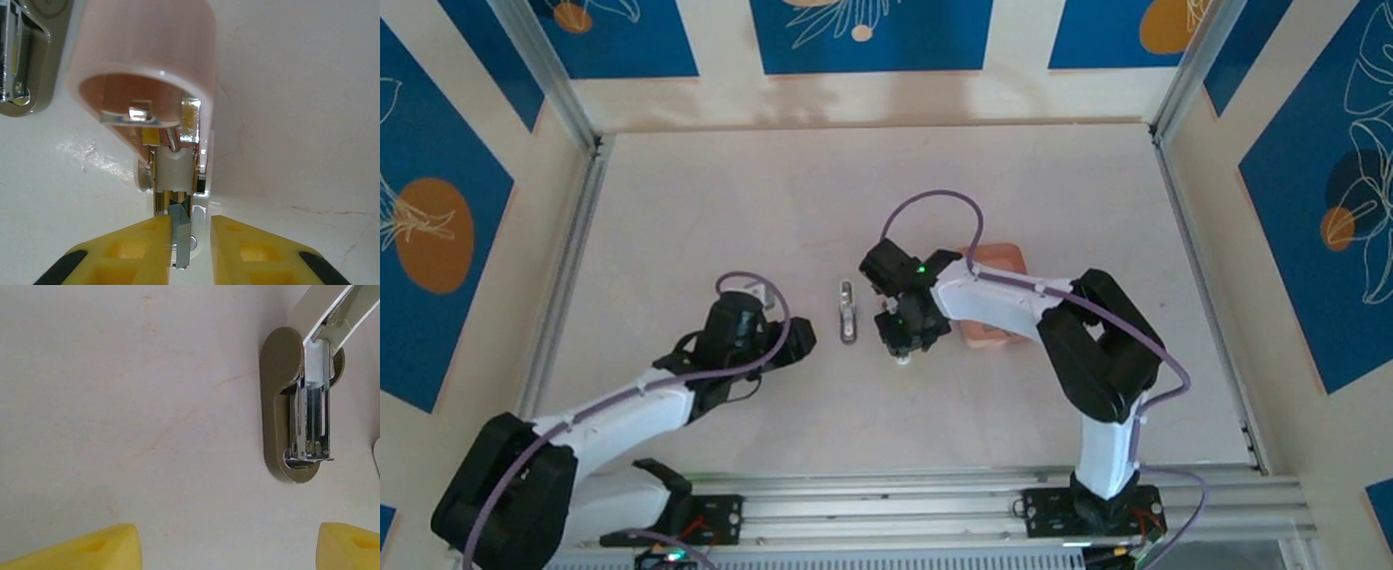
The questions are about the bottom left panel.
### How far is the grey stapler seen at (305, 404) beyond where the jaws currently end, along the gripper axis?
Approximately 0.081 metres.

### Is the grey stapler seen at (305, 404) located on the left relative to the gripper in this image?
No.

